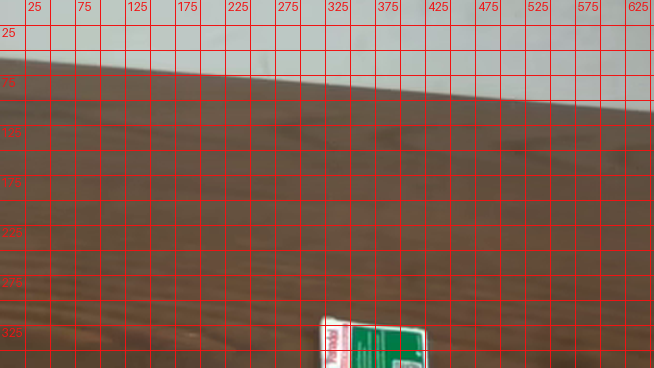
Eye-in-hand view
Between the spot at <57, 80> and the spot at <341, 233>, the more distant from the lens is the spot at <57, 80>.
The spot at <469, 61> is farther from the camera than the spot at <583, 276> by 203 mm.
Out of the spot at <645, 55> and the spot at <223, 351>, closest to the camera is the spot at <223, 351>.
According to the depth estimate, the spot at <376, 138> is 535 mm from the camera.
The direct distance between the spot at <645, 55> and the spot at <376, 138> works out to 276 mm.
